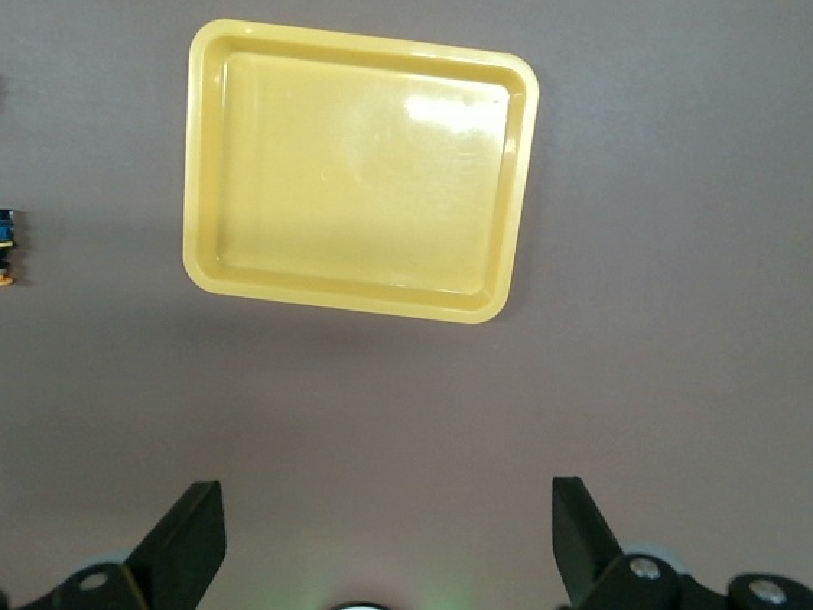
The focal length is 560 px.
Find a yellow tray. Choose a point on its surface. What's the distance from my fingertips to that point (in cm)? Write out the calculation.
Where the fingertips would meet: at (388, 487), depth ≈ 16.4 cm
Yellow tray: at (358, 162), depth ≈ 56.4 cm
Forward = object depth - fingertip depth = 56.4 - 16.4 = 40.0 cm
Right of the fingertips ≈ -5.6 cm
Down from the fingertips ≈ -18.2 cm
Distance = √(forward² + right² + down²) = √(40.0² + (-5.6)² + (-18.2)²) = 44.3 cm
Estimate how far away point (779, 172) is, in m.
0.554
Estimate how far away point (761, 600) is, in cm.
9.2
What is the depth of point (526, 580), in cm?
66.2
